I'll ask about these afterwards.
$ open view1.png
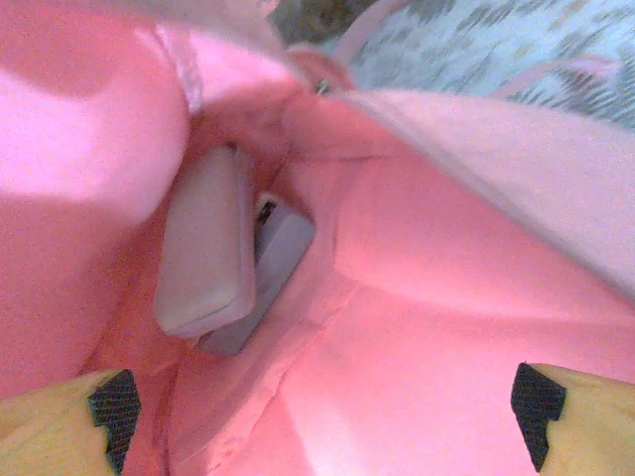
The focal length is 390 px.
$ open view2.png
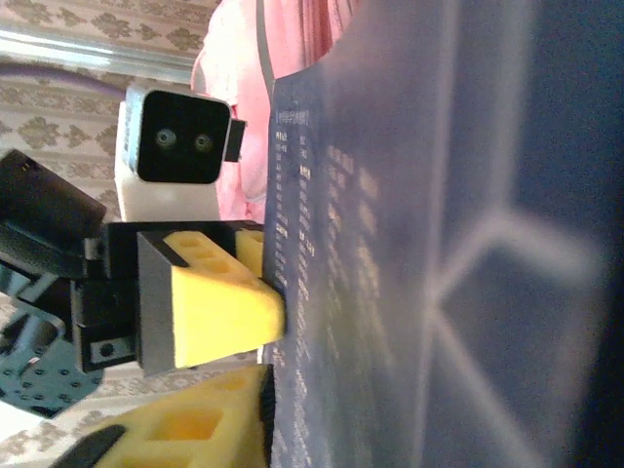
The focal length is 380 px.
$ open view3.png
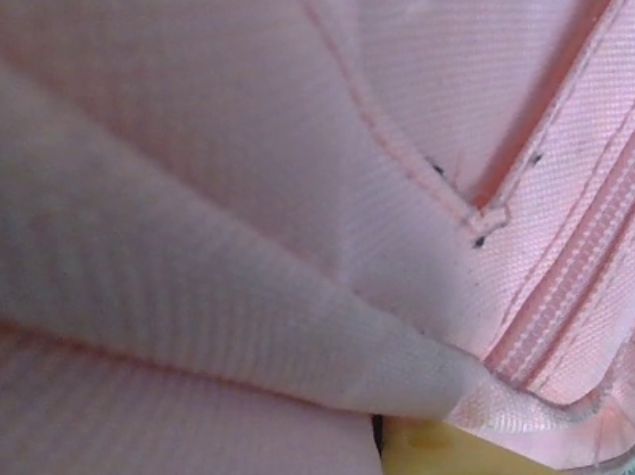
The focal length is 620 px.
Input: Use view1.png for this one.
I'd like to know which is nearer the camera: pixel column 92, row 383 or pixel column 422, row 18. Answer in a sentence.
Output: The nearer to the camera, of pixel column 92, row 383 and pixel column 422, row 18, is pixel column 92, row 383.
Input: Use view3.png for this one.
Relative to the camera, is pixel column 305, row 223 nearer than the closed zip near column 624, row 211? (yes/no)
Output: yes
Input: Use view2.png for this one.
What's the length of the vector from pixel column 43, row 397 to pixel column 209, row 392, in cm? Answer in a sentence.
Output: Pixel column 43, row 397 and pixel column 209, row 392 sit about 22.6 cm from each other.
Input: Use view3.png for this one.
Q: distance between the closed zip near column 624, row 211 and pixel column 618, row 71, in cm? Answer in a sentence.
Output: The straight-line distance between the closed zip near column 624, row 211 and pixel column 618, row 71 is 2.6 cm.
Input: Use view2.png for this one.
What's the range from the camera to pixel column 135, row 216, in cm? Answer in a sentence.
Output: Relative to the camera, pixel column 135, row 216 sits at a depth of 18.2 cm.
